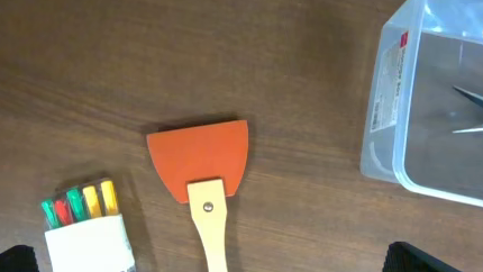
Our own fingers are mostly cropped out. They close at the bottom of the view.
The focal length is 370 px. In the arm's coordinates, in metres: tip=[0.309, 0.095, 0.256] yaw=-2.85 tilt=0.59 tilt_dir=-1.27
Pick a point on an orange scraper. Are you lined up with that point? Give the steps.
Orange scraper: pixel (198, 154)
Going straight down, the gripper lands at: (214, 206)
Gap right in the picture ≈ -0.016 m
Gap up in the picture ≈ 0.049 m
Picture right, in the arm's axes = (cos(yaw), sin(yaw)) = (cos(-2.85), sin(-2.85)) = (-0.958, -0.287)
Picture up, in the arm's axes = (-sin(yaw), cos(yaw)) = (0.287, -0.958)
Move = gap right · picture right + gap up · picture up = -0.016 · (-0.958, -0.287) + 0.049 · (0.287, -0.958) = (0.029, -0.042) m
New position = tip + move = (0.309, 0.095) + (0.029, -0.042) = (0.338, 0.053) m
Distance to move = √(0.029² + (-0.042)²) = 0.051 m
Lined up (within 0.02 m)? 0.051 ≥ 0.02, so no
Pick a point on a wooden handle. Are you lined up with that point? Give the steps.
Wooden handle: pixel (206, 191)
Going straight down, the gripper lands at: (214, 206)
Gap right in the picture ≈ -0.007 m
Gap up in the picture ≈ 0.014 m
Picture right, in the arm's axes = (cos(yaw), sin(yaw)) = (cos(-2.85), sin(-2.85)) = (-0.958, -0.287)
Picture up, in the arm's axes = (-sin(yaw), cos(yaw)) = (0.287, -0.958)
Move = gap right · picture right + gap up · picture up = -0.007 · (-0.958, -0.287) + 0.014 · (0.287, -0.958) = (0.011, -0.011) m
New position = tip + move = (0.309, 0.095) + (0.011, -0.011) = (0.320, 0.084) m
Distance to move = √(0.011² + (-0.011)²) = 0.016 m
Lined up (within 0.02 m)? 0.016 < 0.02, so yes
